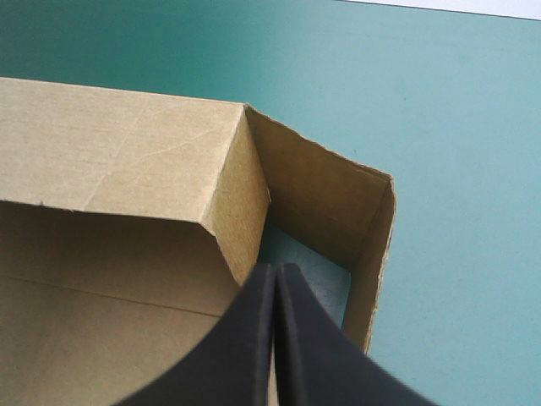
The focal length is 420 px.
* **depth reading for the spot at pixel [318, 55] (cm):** 50.9
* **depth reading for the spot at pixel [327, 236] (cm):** 36.9
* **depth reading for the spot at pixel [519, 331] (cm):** 37.0
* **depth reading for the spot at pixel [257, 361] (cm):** 7.2
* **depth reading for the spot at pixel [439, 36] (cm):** 51.0
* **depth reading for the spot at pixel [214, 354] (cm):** 7.4
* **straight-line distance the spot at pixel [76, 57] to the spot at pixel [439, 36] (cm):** 44.8
